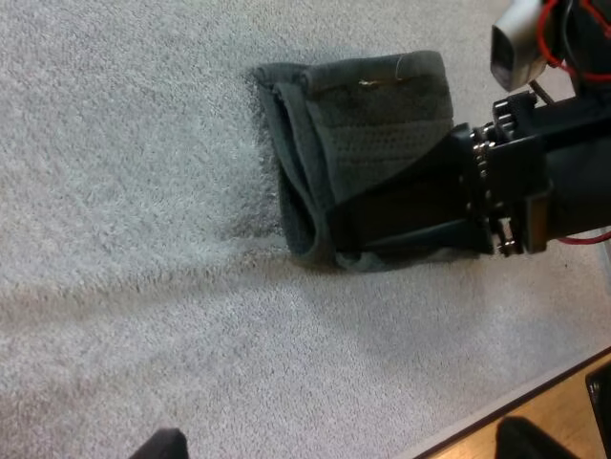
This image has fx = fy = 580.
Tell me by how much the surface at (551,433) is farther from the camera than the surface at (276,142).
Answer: 0.100 m.
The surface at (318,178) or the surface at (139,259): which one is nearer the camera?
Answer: The surface at (139,259).
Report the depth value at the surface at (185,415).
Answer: 0.293 m.
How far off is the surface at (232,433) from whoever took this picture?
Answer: 0.305 m.
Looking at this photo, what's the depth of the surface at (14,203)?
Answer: 0.268 m.
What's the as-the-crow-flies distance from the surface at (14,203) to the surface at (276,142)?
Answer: 0.151 m.
